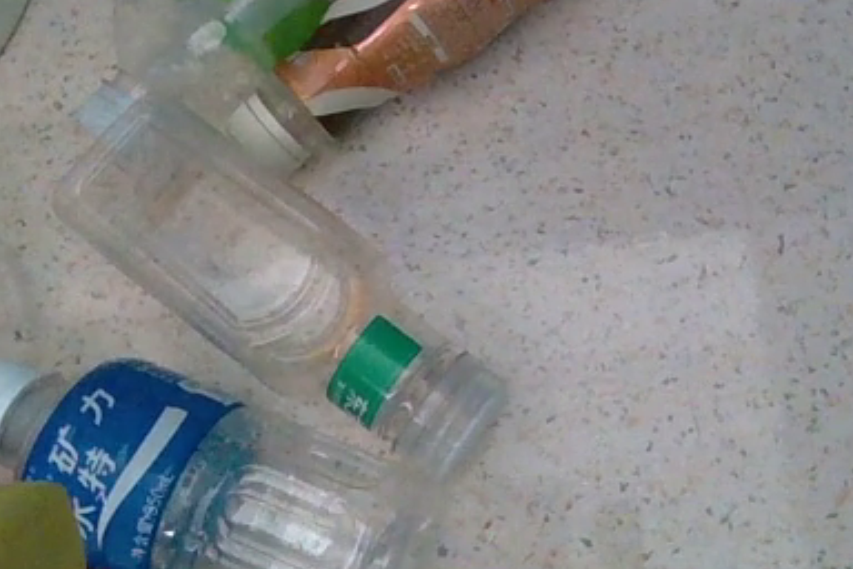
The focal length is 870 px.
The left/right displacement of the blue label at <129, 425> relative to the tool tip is 11.1 cm left.
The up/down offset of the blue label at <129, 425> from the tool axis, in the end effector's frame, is 10.3 cm down.
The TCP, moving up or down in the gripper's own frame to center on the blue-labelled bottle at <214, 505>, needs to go 11.9 cm down.
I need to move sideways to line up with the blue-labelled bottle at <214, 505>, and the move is 8.3 cm left.
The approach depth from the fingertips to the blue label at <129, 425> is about 13.5 cm.
